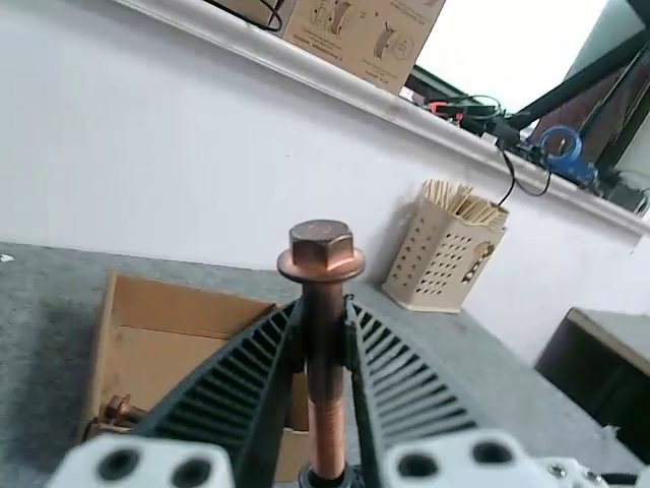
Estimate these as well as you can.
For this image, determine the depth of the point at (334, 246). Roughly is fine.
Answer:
I'd estimate 11 centimeters.
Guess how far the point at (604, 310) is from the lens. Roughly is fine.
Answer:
Estimated at 118 centimeters.
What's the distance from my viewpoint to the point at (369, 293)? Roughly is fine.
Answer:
The point at (369, 293) sits about 69 centimeters away.
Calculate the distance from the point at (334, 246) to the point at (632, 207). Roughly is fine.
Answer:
The distance is about 116 centimeters.
